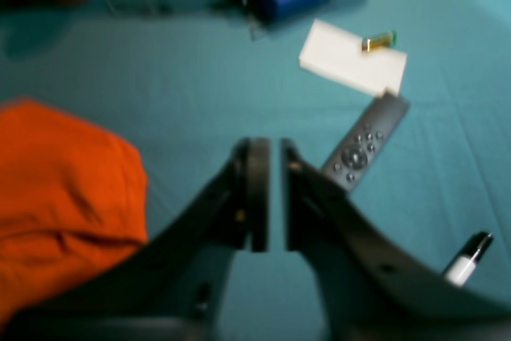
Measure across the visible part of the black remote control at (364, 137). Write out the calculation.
Real span ≈ 4.1 cm
Edge pixels: (352, 128), (381, 149)
Span in the image = √((381 − 352)² + (149 − 128)²) = 36 px
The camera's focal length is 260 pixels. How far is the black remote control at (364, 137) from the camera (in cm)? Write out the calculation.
Depth = focal length × real span / span in the image = 260 × 4.1 / 36 = 29.6 cm
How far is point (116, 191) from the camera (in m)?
0.236
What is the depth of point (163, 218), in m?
0.251
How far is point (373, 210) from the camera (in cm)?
28.8
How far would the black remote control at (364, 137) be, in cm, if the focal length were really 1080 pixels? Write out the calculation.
Depth = focal length × real span / span in the image = 1080 × 4.1 / 36 = 123.0 cm
